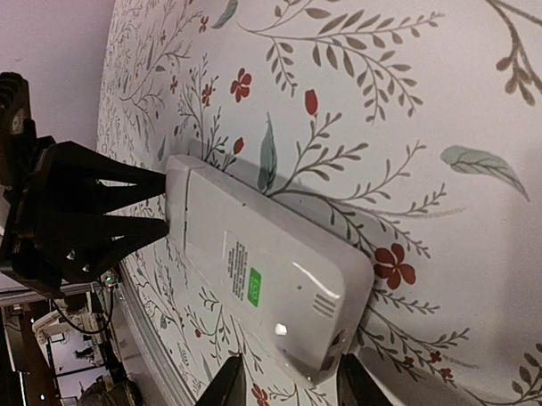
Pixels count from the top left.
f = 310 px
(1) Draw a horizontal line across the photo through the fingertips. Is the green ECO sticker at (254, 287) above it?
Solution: yes
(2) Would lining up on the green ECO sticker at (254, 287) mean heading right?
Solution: no
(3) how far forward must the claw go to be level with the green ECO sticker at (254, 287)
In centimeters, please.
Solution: 2.6 cm
